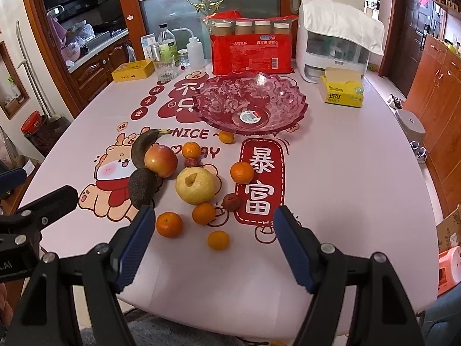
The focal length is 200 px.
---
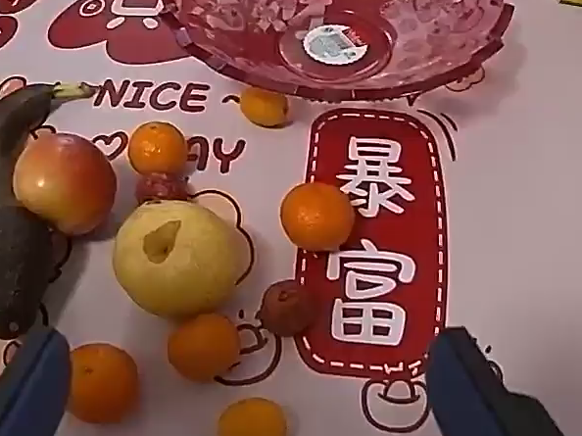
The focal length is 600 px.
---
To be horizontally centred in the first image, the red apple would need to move right.
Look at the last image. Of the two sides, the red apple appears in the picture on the left.
